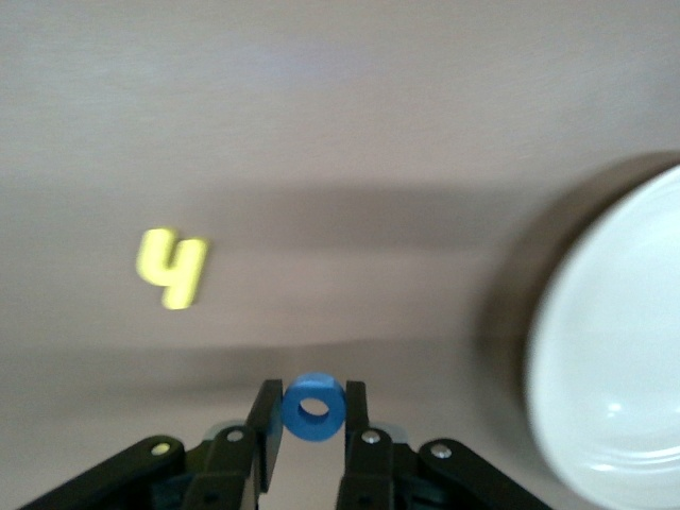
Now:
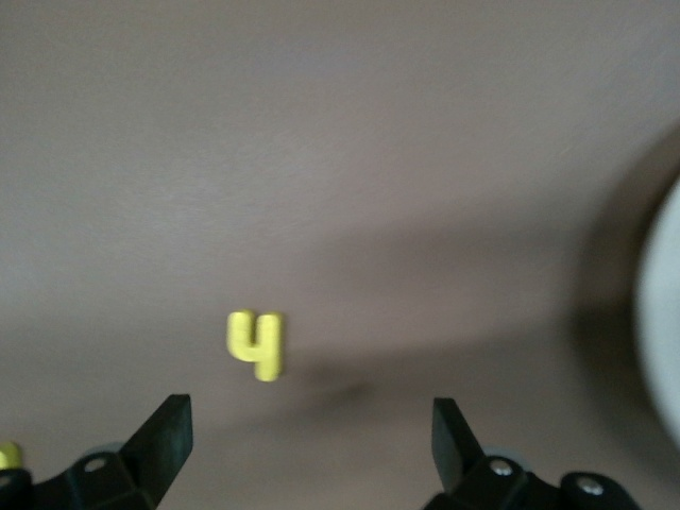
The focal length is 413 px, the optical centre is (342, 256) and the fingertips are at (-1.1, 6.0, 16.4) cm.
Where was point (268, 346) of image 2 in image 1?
[185, 272]
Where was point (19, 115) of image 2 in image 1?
out of view
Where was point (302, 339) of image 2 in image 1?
[223, 272]
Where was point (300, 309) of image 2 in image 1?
[228, 241]
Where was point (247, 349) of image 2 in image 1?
[159, 270]
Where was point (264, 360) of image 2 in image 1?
[175, 286]
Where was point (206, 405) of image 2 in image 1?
[98, 321]
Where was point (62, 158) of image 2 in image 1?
out of view
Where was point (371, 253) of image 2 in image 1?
[317, 202]
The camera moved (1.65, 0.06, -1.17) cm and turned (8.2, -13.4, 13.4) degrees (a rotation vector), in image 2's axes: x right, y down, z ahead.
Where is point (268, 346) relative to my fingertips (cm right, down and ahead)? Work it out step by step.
In image 1: (185, 272)
Lens distortion: small
With the camera's turn undone = (185, 272) rotated by (-8.2, 13.4, -13.4) degrees = (300, 353)
Parallax in x = 300 - 268 = 32 px
Pixels from centre = 300 - 342 = -42 px
Depth = (focal length × move right - pixels from centre × move ahead) / parallax = (413 × 1.65 - (-42) × (-1.17)) / 32 = (681.45 - 49.14) / 32 = 632.31 / 32 = 19.8 cm
Right of the camera = (x - centre x) × depth / focal length = (268 - 342) × 19.8 / 413 = -3.5 cm
Down from the camera = (y - centre y) × depth / focal length = (346 - 256) × 19.8 / 413 = 4.3 cm
Offset = (right, down, depth) - fingertips = (-3.5, 4.3, 19.8) - (-1.1, 6.0, 16.4) = (-2.4, -1.7, 3.4) cm
Between the fingers? no
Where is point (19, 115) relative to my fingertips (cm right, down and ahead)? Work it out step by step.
In image 1: out of view, so can't triangulate
Estimated depth ≈ 20.6 cm
Right of the camera ≈ -16.3 cm
Down from the camera ≈ -7.1 cm
Offset = (right, down, depth) - fingertips = (-16.3, -7.1, 20.6) - (-1.1, 6.0, 16.4) = (-15.2, -13.1, 4.2) cm
Between the fingers? no
